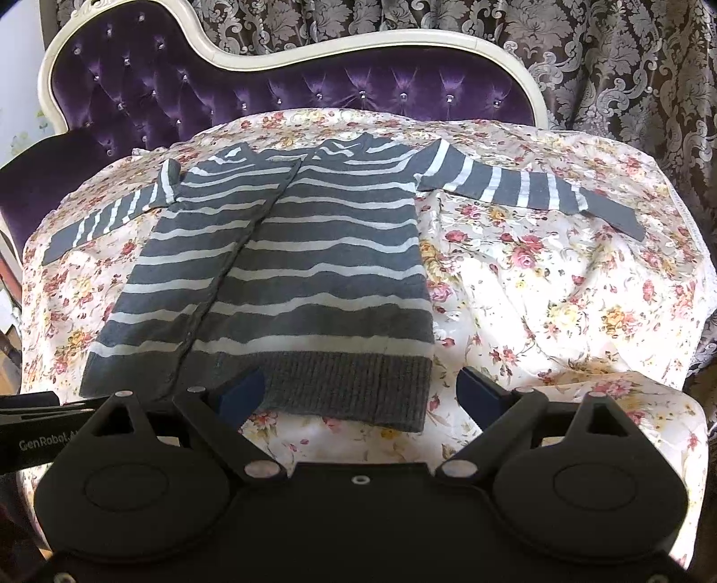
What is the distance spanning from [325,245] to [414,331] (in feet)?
0.431

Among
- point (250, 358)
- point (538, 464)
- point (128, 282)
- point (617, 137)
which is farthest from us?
point (617, 137)

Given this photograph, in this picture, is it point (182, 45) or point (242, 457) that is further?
point (182, 45)

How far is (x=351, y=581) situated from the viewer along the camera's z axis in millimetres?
33

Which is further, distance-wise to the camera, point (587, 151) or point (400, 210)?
point (587, 151)

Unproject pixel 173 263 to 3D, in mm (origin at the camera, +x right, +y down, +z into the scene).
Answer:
(-204, -33, 319)

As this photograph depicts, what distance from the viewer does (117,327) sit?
10.50 inches

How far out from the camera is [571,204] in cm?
34.6

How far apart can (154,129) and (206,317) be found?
746 mm

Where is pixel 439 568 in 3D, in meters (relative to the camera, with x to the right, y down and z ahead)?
(0.011, 0.039, 0.034)

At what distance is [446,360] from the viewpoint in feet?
0.734

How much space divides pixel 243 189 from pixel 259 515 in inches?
16.35

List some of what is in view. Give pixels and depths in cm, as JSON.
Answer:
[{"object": "purple tufted sofa", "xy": [269, 89], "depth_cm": 65.3}]

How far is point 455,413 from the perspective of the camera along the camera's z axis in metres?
0.200

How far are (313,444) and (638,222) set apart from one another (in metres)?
0.491

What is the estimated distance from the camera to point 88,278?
0.335 m

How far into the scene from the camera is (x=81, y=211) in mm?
470

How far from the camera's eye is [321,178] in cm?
40.2
